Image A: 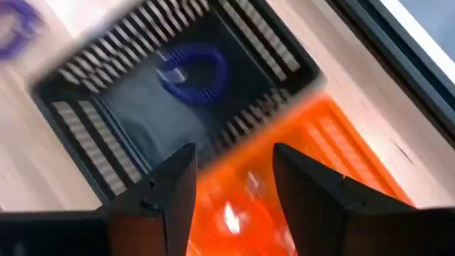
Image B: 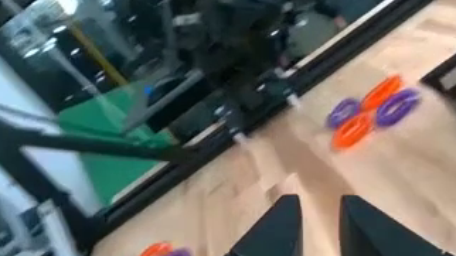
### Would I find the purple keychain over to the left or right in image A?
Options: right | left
left

